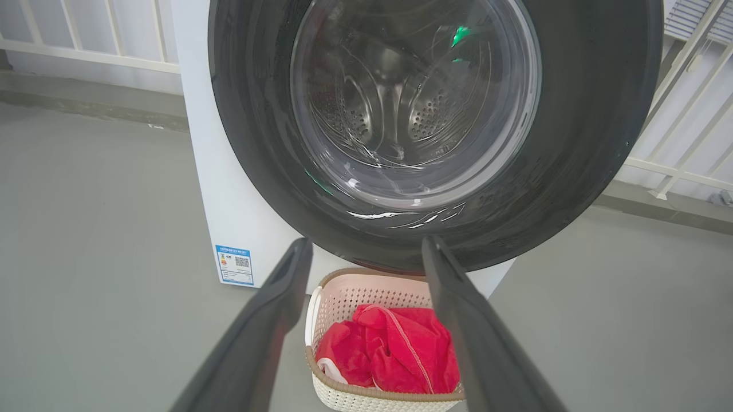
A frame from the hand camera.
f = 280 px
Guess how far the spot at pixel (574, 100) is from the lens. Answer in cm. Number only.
34.7
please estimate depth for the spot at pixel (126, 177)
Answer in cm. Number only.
81.3
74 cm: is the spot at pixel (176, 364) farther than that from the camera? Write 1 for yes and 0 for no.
0
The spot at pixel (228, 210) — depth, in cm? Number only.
50.9
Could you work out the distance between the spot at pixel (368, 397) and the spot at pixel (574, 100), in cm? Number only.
50.7
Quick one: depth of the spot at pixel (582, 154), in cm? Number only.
36.9
